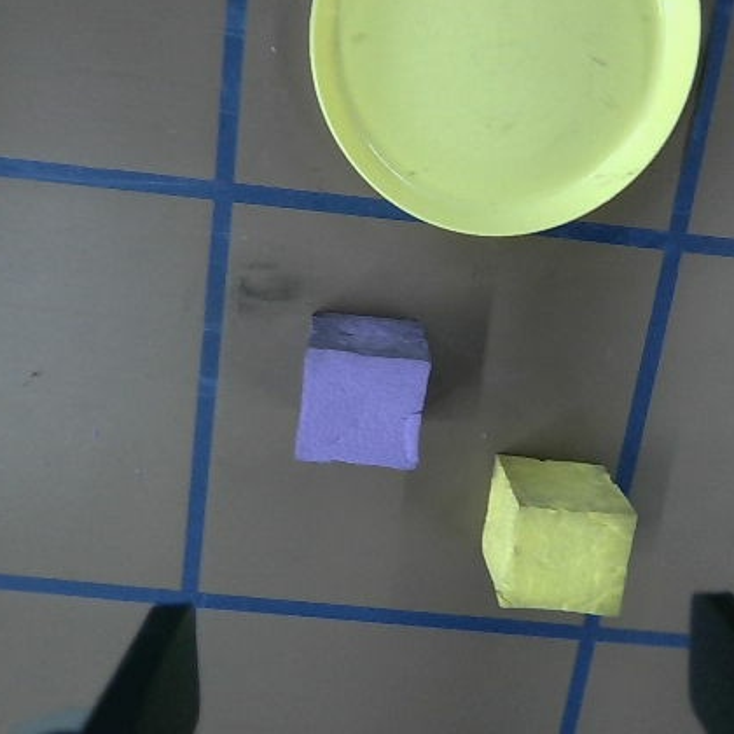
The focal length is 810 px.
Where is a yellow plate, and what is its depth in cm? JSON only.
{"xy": [505, 39], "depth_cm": 40.5}
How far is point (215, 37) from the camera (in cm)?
40.6
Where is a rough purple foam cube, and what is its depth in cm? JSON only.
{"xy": [366, 367], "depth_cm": 38.3}
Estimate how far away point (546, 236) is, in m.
0.434
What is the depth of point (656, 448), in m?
0.465
